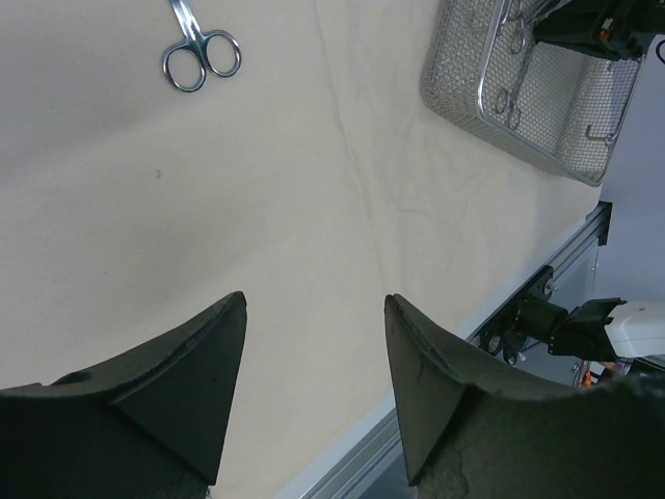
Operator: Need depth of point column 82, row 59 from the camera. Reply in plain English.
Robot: The depth is 21.7 centimetres.
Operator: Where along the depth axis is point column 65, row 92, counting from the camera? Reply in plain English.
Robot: 21.6 centimetres.
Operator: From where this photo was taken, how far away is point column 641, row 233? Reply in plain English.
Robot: Close to 74.7 centimetres.
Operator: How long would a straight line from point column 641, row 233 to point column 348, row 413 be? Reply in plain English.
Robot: 66.7 centimetres
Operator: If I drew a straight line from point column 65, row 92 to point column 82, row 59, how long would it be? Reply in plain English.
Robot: Around 2.0 centimetres, point to point.
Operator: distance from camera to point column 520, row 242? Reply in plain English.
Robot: 58.6 centimetres.
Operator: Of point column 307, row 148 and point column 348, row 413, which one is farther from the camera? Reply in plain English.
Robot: The farther one is point column 348, row 413.
